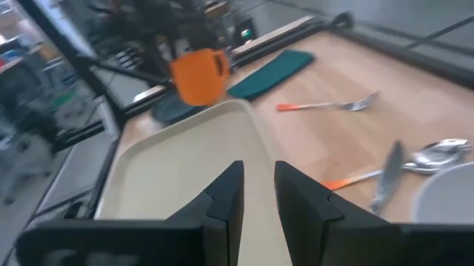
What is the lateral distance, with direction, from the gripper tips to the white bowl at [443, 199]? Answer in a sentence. The left-right offset of the white bowl with respect to the end effector is 19.2 cm right.
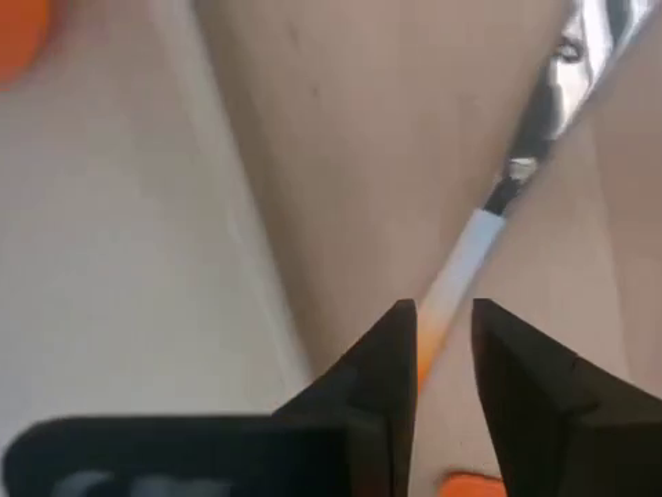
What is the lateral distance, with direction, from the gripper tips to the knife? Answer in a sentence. The left-right offset of the knife with respect to the end effector is 4.2 cm right.
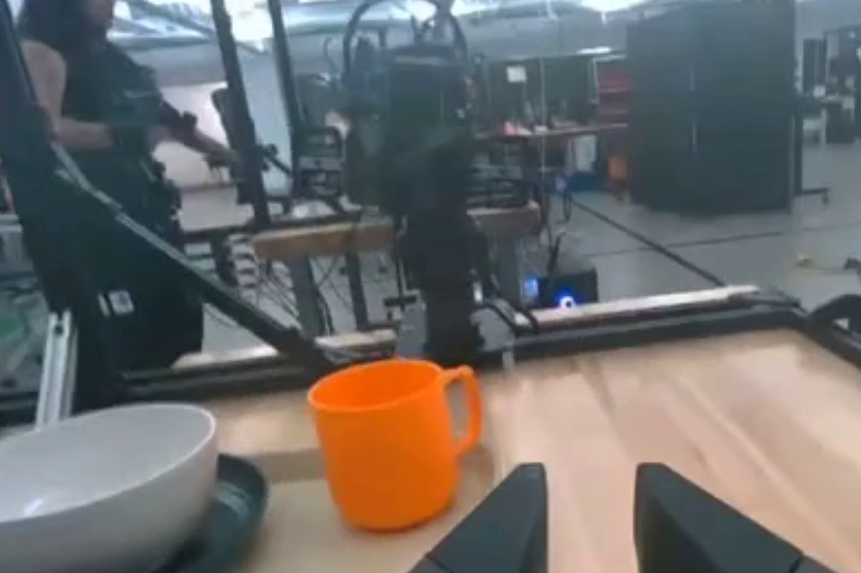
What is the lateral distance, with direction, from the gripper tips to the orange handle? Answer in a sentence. The left-right offset of the orange handle with respect to the end effector is 6.2 cm left.
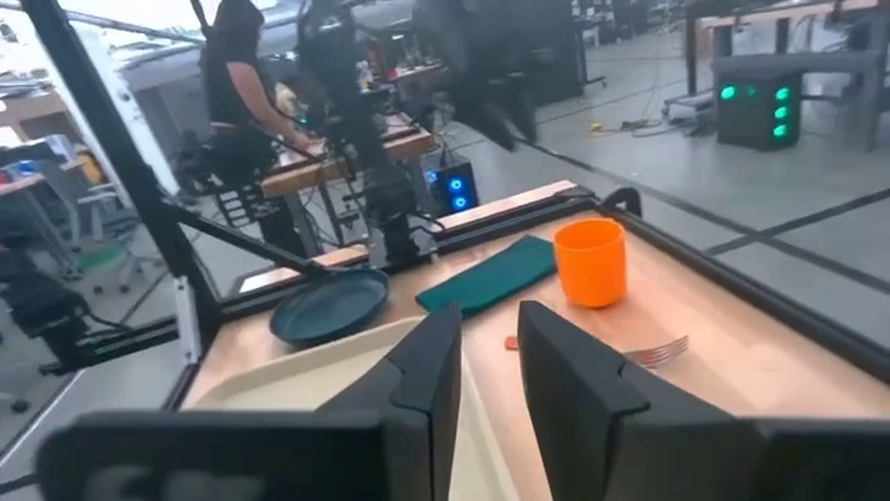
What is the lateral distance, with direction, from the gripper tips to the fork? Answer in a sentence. The left-right offset of the fork with respect to the end effector is 21.1 cm right.
